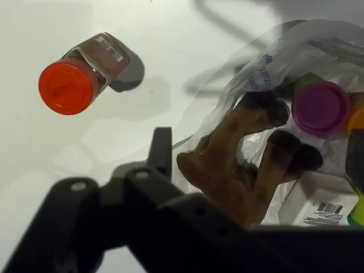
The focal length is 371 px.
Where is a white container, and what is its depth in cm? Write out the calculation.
Pixel: (317, 192)
Edge pixels: (285, 199), (358, 199)
Size in the image = 358 - 285 = 73 px
Real size ≈ 7.3 cm
Depth = focal length · real size / size in the image = 371 · 7.3 / 73 = 37.1 cm
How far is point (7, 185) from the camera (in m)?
0.461
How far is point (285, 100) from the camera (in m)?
0.373
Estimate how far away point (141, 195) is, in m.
0.109
